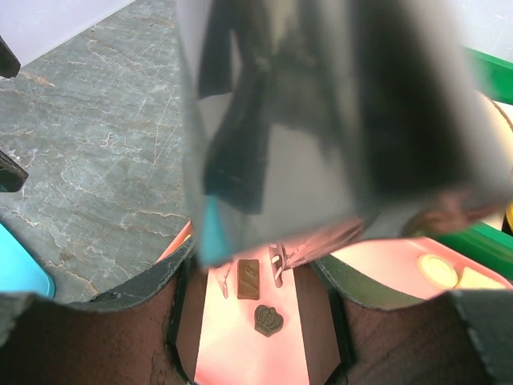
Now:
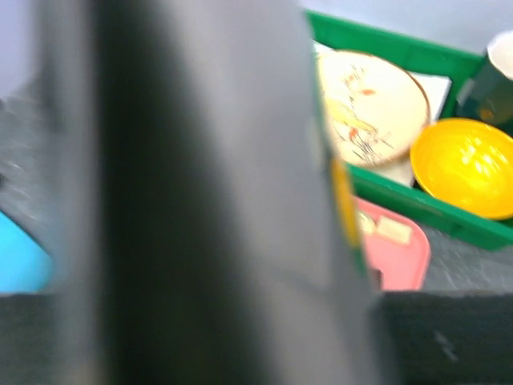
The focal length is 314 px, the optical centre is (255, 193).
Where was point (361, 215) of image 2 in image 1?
[441, 263]
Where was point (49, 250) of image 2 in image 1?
[49, 268]
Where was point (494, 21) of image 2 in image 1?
out of view
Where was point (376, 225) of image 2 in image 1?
[458, 278]
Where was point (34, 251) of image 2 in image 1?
[30, 268]
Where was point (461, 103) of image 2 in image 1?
out of view
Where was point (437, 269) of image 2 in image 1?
out of view
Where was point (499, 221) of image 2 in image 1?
out of view
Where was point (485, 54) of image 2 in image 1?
out of view
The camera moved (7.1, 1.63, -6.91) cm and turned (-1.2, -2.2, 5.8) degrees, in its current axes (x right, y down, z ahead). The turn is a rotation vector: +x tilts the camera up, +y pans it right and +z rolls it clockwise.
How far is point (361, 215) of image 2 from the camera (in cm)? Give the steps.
Same point in image 1: (441, 263)
Lens distortion: small
Corrected for the turn = (441, 263) rotated by (1.2, 2.2, -5.8) degrees = (463, 238)
Disparity in x = 463 − 361 = 102 px
Pixels from centre = 463 − 255 = 208 px
Depth = (focal length × move right − pixels from centre × move ahead) / disparity = (314 × 7.1 − 208 × (-6.91)) / 102 = (2229.4 − (-1437.28)) / 102 = 3666.68 / 102 = 35.9 cm
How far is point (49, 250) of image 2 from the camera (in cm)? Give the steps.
Same point in image 1: (49, 268)
Lens distortion: small
Corrected for the turn = (49, 268) rotated by (1.2, 2.2, -5.8) degrees = (75, 279)
Disparity in y = 279 − 250 = 29 px
Pixels from centre = 279 − 193 = 86 px
Depth = (focal length × move down − pixels from centre × move ahead) / disparity = (314 × 1.63 − 86 × (-6.91)) / 29 = (511.82 − (-594.26)) / 29 = 1106.08 / 29 = 38.1 cm
